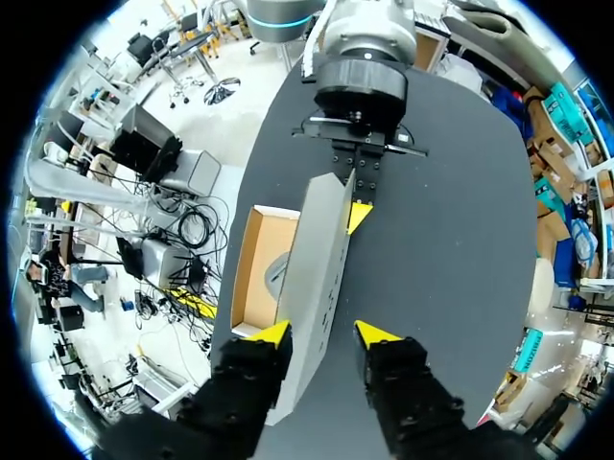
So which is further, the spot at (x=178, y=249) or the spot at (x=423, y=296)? The spot at (x=178, y=249).
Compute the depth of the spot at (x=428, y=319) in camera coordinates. About 294 mm.
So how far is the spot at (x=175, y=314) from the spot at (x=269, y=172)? About 1318 mm.
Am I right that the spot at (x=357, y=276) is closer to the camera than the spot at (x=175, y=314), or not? Yes.
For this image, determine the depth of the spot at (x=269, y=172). About 329 mm.
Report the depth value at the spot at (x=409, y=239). About 307 mm.
